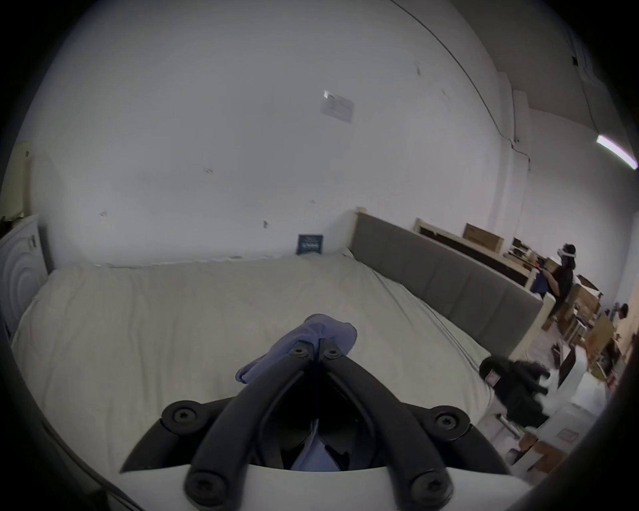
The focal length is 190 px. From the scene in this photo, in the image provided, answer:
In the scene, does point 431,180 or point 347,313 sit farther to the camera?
point 431,180

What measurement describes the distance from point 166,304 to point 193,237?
47.9 centimetres

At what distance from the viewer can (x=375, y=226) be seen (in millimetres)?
1085

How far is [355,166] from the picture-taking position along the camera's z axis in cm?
116.6

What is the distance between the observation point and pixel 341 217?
1284 mm

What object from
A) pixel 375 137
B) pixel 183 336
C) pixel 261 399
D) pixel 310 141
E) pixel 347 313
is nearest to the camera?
pixel 261 399

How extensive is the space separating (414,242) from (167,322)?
105.3 cm

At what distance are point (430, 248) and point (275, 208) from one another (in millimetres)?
840

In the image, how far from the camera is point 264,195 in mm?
985

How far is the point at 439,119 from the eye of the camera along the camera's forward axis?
133.2 cm

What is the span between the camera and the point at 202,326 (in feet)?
1.583

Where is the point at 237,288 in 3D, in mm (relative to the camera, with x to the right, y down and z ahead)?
(-333, 129, 717)

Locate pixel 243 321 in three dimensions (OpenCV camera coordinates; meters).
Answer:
(-0.244, 0.208, 0.553)

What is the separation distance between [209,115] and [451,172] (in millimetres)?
2360

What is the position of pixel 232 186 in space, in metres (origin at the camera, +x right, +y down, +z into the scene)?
(-0.456, -0.366, 0.881)

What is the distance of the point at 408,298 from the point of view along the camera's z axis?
0.789m

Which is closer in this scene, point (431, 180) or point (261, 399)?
point (261, 399)

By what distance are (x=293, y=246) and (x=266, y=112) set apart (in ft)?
2.665

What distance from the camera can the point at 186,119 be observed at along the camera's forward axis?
24.00 inches

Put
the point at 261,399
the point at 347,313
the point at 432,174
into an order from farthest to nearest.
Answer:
the point at 432,174, the point at 347,313, the point at 261,399

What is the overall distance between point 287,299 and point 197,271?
0.461 m

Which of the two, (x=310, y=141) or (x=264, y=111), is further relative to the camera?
(x=310, y=141)

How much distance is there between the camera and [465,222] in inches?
94.46
